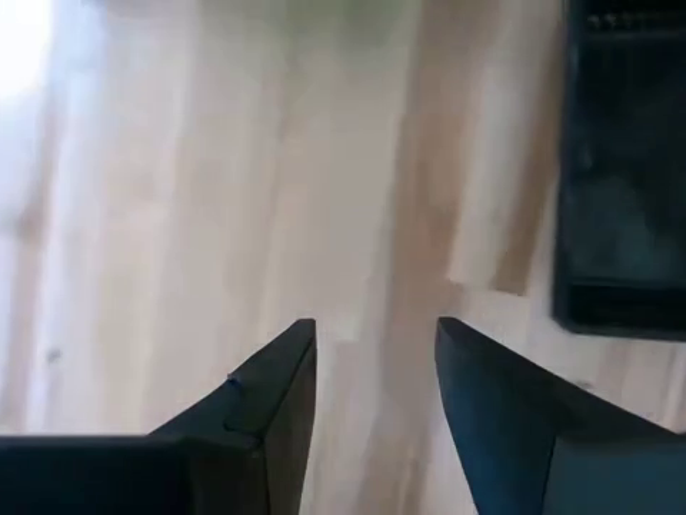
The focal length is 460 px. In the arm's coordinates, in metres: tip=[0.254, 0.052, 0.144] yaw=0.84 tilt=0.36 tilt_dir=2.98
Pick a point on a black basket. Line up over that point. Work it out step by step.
Black basket: pixel (673, 266)
Spot straight below the gripper: (414, 281)
Gap right in the image ≈ 0.136 m
Gap up in the image ≈ 0.010 m
Image right, in the arm's axes = (cos(yaw), sin(yaw)) = (cos(0.84), sin(0.84)) = (0.667, 0.745)
Image up, in the arm's axes = (-sin(yaw), cos(yaw)) = (-0.745, 0.667)
Move = gap right · image right + gap up · image up = 0.136 · (0.667, 0.745) + 0.010 · (-0.745, 0.667) = (0.083, 0.108) m
Goal = tip + move = (0.254, 0.052) + (0.083, 0.108) = (0.337, 0.160) m
Distance to move = √(0.083² + 0.108²) = 0.136 m
Already lined up (within 0.02 m)? 0.136 ≥ 0.02, so no
